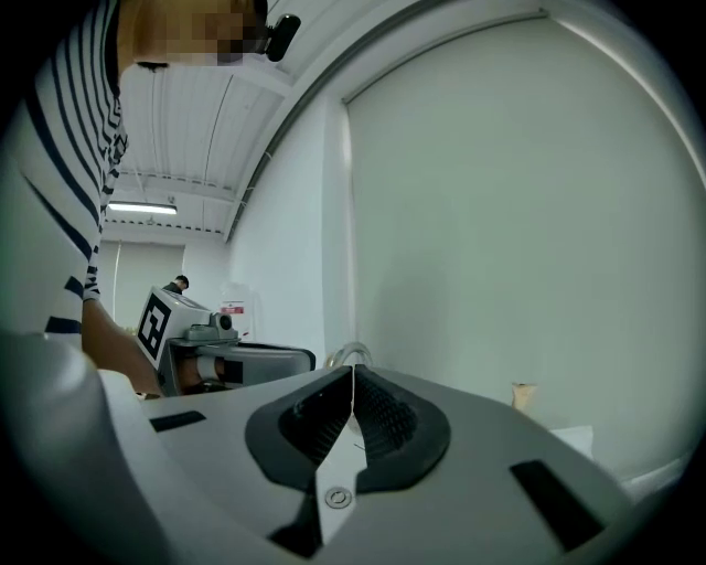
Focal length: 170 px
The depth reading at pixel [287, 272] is 823 mm.
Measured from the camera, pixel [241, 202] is 2060 mm away.
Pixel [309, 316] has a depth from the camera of 650 mm.
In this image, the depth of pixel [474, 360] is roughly 370 mm.
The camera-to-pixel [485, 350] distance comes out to 354 mm.
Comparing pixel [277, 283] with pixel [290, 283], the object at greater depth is pixel [277, 283].
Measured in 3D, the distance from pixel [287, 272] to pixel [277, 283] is 151 mm.
